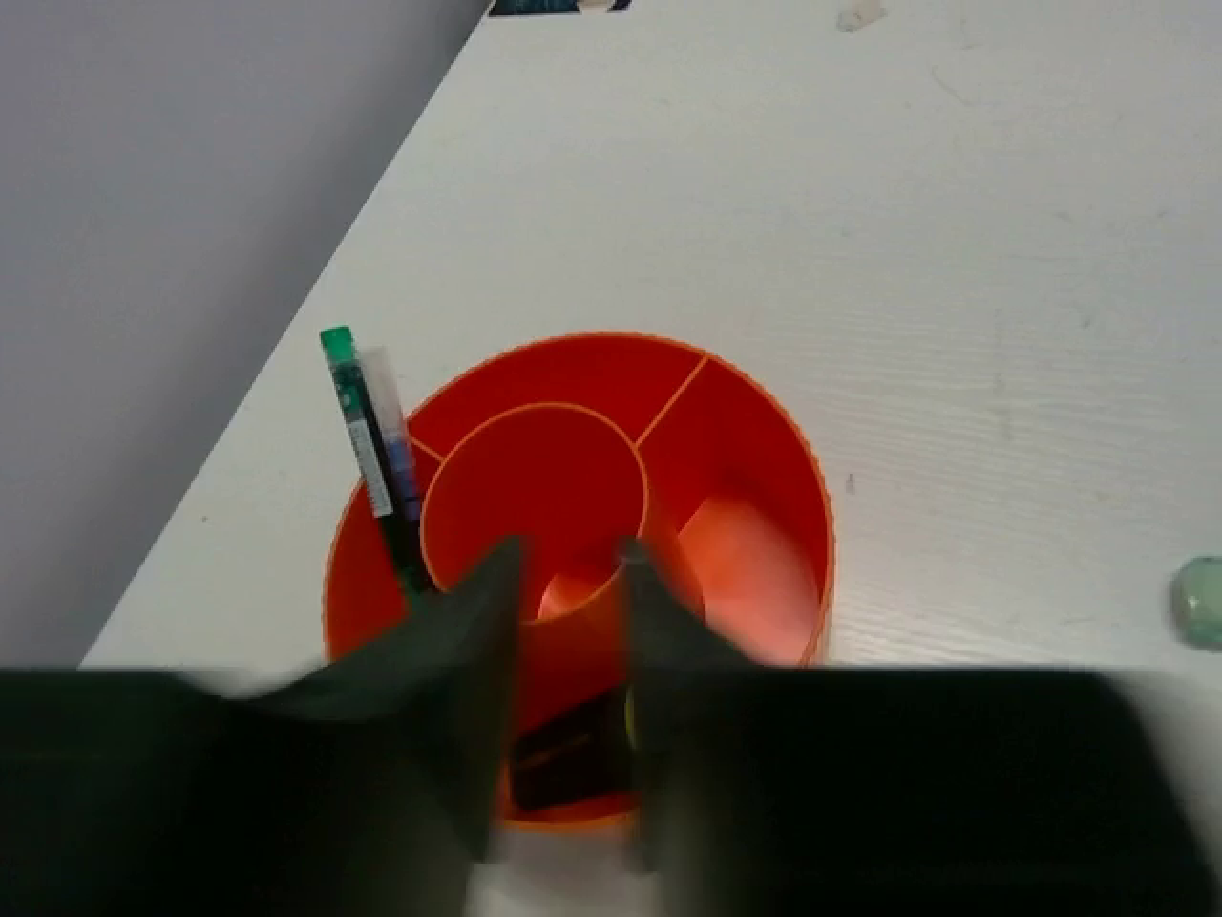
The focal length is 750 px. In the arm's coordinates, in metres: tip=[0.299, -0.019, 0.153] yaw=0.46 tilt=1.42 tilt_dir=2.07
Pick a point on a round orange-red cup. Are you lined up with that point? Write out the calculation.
Round orange-red cup: pixel (548, 476)
Spot straight below the gripper: (605, 605)
Error right in the image ~ -0.025 m
Error up in the image ~ 0.054 m
Image right, in the arm's axes = (cos(yaw), sin(yaw)) = (cos(0.46), sin(0.46)) = (0.896, 0.444)
Image up, in the arm's axes = (-sin(yaw), cos(yaw)) = (-0.444, 0.896)
Move = error right * image right + error up * image up = -0.025 * (0.896, 0.444) + 0.054 * (-0.444, 0.896) = (-0.046, 0.037) m
Target = tip + move = (0.299, -0.019) + (-0.046, 0.037) = (0.253, 0.018) m
Distance to move = sqrt((-0.046)**2 + 0.037**2) = 0.059 m
Lined up (within 0.02 m)? 0.059 >= 0.02, so no
